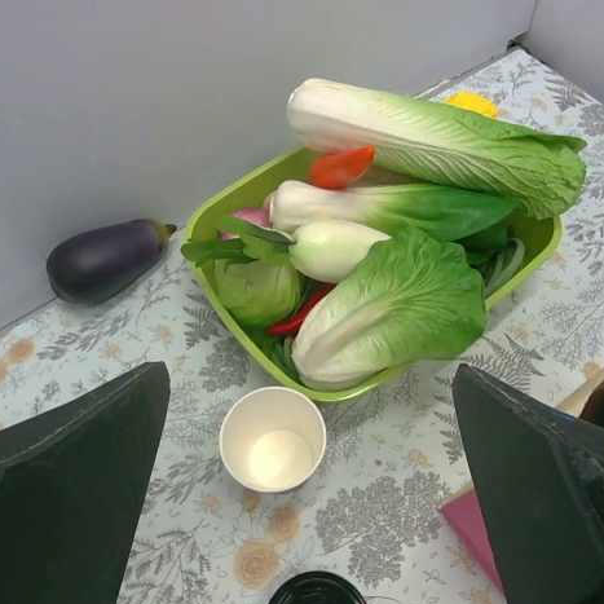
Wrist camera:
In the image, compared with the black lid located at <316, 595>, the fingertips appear higher.
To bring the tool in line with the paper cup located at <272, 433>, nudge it left.
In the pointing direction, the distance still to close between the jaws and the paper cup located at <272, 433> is 149 mm.
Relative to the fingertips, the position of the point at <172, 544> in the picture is lower.
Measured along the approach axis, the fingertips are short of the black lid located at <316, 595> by 7 mm.
